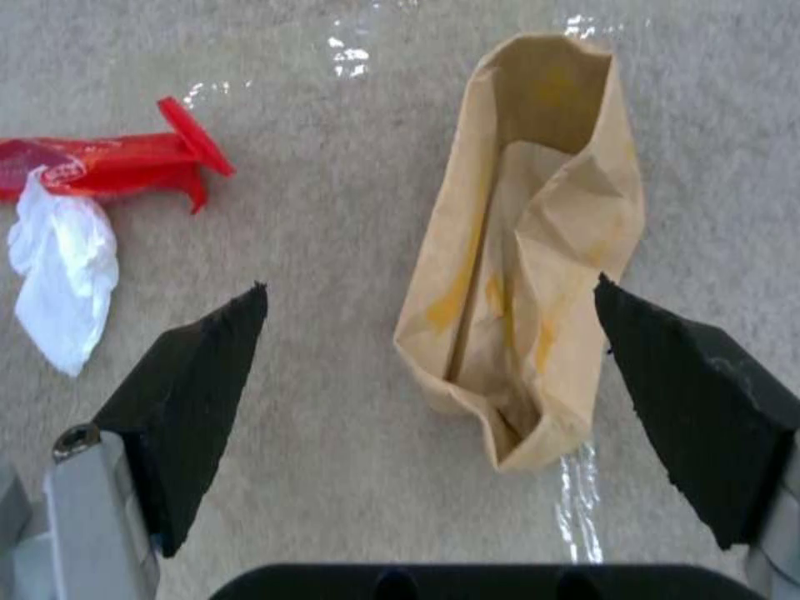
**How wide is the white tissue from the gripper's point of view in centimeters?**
Approximately 8.3 cm.

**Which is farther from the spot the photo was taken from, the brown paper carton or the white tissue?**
The white tissue lies farther out.

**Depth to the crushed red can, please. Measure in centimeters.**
Roughly 27.4 cm from the viewpoint.

